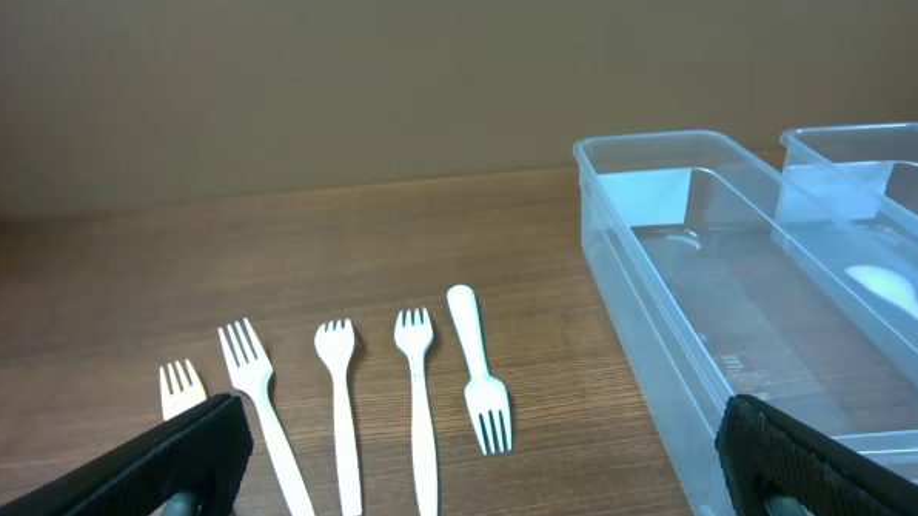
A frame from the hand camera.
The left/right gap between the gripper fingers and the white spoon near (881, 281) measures 26.2 centimeters right.
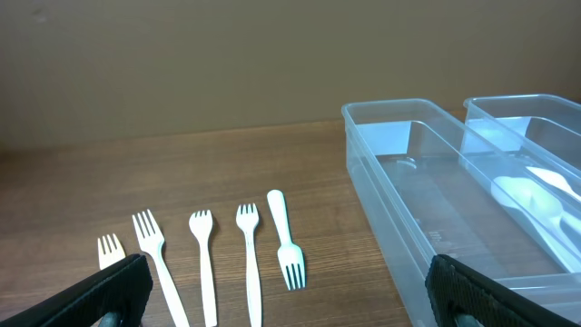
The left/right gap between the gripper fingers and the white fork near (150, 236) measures 17.1 centimeters left.
